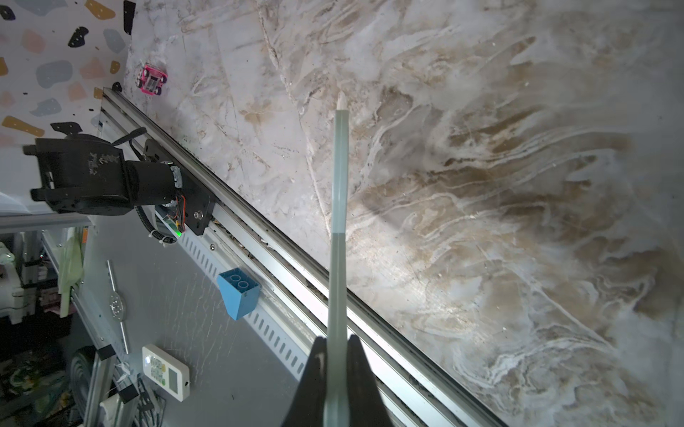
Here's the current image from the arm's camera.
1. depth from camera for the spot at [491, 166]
Around 200 mm.
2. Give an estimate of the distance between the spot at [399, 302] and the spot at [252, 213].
Around 218 mm.
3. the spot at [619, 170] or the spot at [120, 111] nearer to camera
The spot at [619, 170].
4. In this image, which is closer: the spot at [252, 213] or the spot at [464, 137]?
The spot at [464, 137].
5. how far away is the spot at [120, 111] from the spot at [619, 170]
Around 736 mm.
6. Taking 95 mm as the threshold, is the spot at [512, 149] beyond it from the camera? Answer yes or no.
Yes.
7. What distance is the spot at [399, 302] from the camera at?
Around 243 mm.
